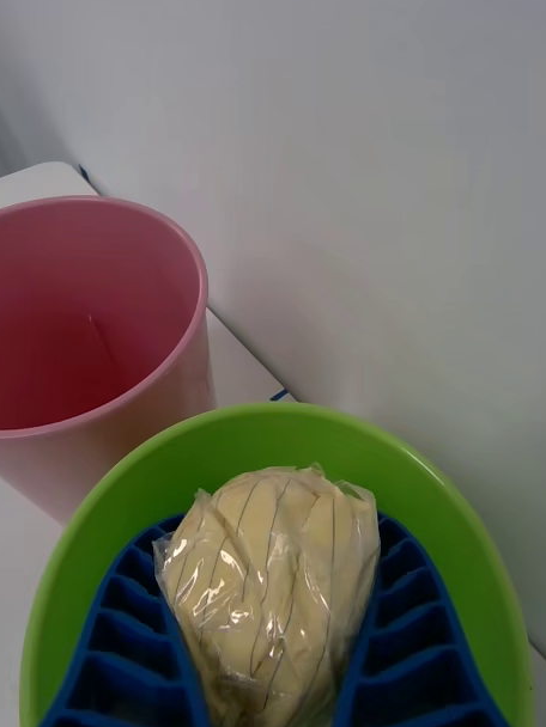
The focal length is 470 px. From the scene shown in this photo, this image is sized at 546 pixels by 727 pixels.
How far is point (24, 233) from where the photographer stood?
0.292 m

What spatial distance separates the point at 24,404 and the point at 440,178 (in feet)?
1.036

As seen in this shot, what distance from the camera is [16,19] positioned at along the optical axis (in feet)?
1.957

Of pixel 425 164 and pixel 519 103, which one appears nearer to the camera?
pixel 519 103

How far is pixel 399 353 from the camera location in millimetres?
312

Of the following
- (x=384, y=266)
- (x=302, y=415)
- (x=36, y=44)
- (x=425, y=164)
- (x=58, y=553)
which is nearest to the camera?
(x=58, y=553)

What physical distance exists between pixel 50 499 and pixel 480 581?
0.217m

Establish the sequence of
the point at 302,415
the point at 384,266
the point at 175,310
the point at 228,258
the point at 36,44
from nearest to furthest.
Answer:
the point at 302,415
the point at 384,266
the point at 175,310
the point at 228,258
the point at 36,44

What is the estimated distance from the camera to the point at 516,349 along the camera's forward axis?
23.6 cm

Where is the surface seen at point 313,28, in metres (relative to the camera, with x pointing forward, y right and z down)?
(0.240, 0.020, -0.172)

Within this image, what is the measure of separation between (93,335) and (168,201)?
0.638ft

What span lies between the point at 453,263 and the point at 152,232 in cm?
17.4

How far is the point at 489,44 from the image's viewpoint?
17.9 centimetres

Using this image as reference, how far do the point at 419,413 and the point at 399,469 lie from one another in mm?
132

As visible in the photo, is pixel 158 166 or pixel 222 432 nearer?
pixel 222 432

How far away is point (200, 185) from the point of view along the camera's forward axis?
42.0 cm

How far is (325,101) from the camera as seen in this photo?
0.842 feet

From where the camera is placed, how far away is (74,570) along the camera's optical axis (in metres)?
0.172

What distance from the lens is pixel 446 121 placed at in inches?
8.18

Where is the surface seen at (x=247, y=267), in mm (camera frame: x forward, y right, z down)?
(422, -23, -86)

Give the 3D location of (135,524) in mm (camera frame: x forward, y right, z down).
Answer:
(203, -60, 70)

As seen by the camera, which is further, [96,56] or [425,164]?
[96,56]

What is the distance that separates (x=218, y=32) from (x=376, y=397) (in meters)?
0.269
